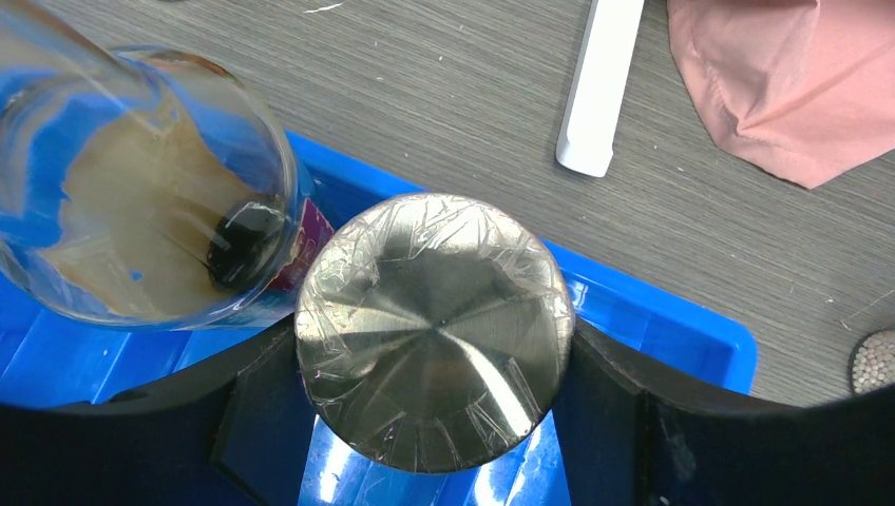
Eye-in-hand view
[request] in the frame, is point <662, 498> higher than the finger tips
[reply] No.
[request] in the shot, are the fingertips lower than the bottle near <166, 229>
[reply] Yes.
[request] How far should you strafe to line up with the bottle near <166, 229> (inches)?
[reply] 2.1 inches left.
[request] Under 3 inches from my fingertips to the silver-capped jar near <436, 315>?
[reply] Yes.
